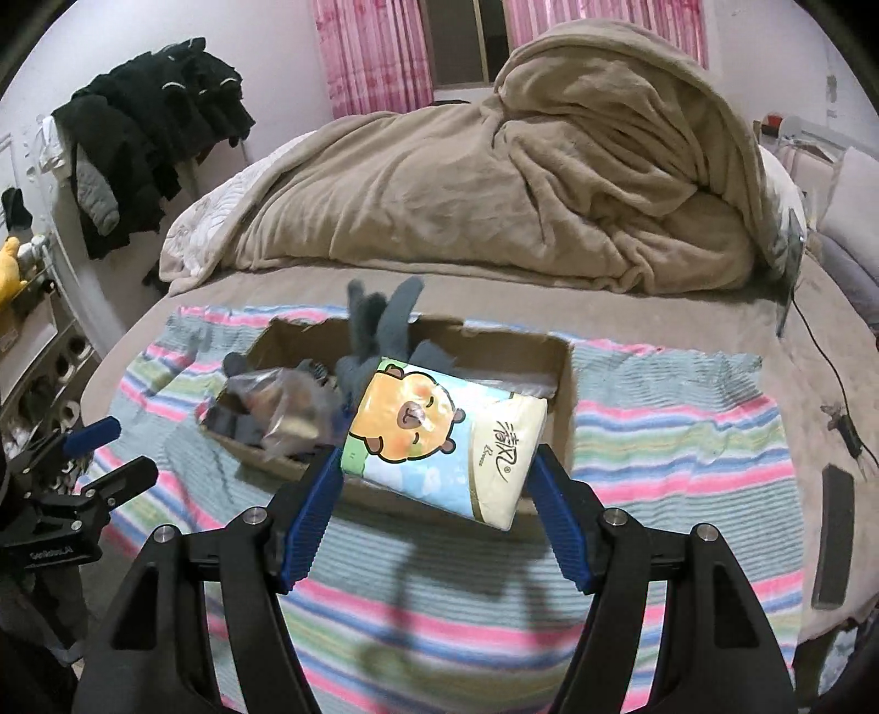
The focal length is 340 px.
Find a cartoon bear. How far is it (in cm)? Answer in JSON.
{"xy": [404, 420], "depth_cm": 11.2}
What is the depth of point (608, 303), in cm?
40.1
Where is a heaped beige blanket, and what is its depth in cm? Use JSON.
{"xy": [602, 167], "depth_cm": 34.7}
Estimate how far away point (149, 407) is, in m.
0.316
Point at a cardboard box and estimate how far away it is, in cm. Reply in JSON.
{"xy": [487, 350], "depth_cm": 24.1}
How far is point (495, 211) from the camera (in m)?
0.412
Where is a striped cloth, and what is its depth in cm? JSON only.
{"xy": [395, 625], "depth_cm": 16.8}
